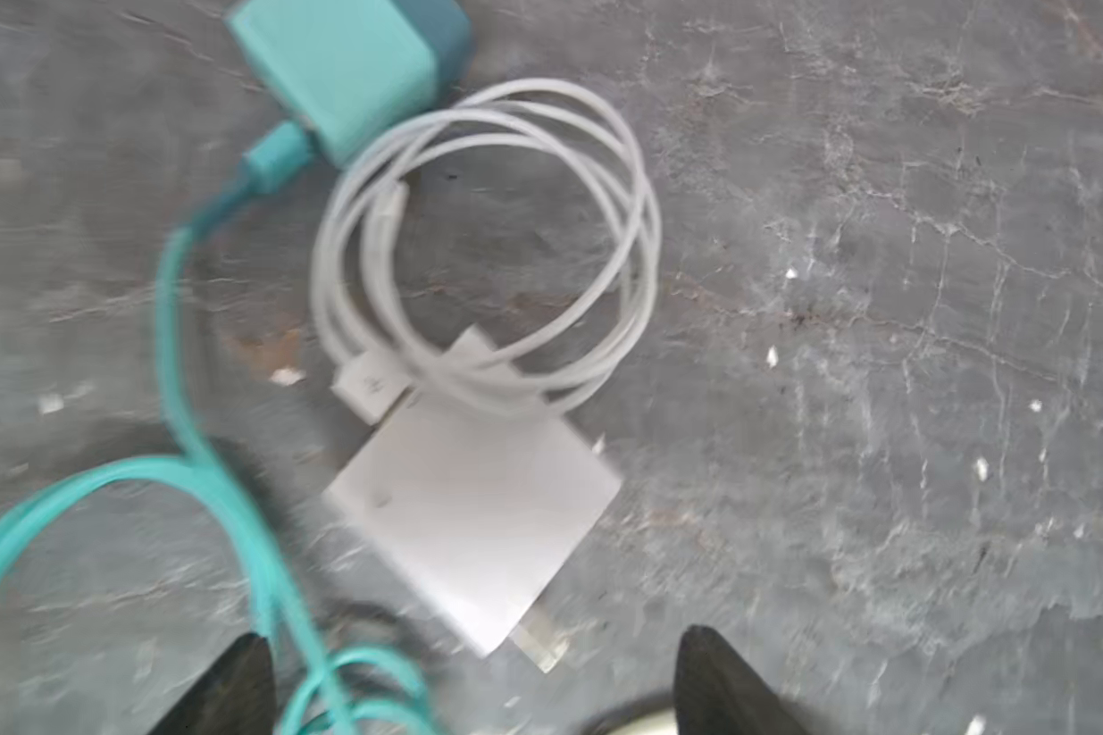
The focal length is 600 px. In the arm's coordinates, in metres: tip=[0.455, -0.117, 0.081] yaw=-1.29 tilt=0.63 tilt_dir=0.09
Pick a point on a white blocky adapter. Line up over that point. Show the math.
White blocky adapter: pixel (474, 518)
Where the gripper would land: (454, 604)
Offset right in the picture ≈ 0.004 m
Offset up in the picture ≈ 0.018 m
Picture right, in the arm's axes = (cos(yaw), sin(yaw)) = (cos(-1.29), sin(-1.29)) = (0.277, -0.961)
Picture up, in the arm's axes = (-sin(yaw), cos(yaw)) = (0.961, 0.277)
Move = offset right × picture right + offset up × picture up = 0.004 × (0.277, -0.961) + 0.018 × (0.961, 0.277) = (0.018, 0.001) m
Target = tip + move = (0.455, -0.117) + (0.018, 0.001) = (0.473, -0.116) m
Length of the move = √(0.018² + 0.001²) = 0.018 m
Lined up already (within 0.02 m)? 0.018 < 0.02, so yes
